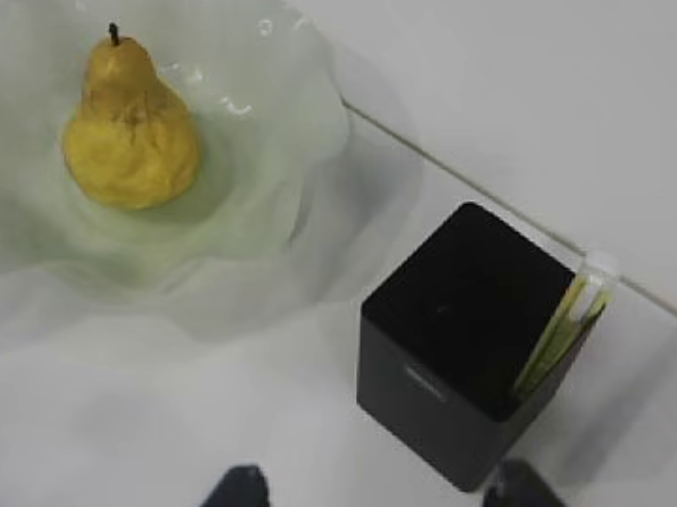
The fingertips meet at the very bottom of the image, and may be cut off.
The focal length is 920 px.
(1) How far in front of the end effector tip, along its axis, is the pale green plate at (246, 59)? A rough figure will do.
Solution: Around 44cm
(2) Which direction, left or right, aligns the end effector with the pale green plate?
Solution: Left
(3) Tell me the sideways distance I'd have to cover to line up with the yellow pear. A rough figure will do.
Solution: 11cm left
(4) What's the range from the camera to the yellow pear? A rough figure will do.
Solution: Around 46cm
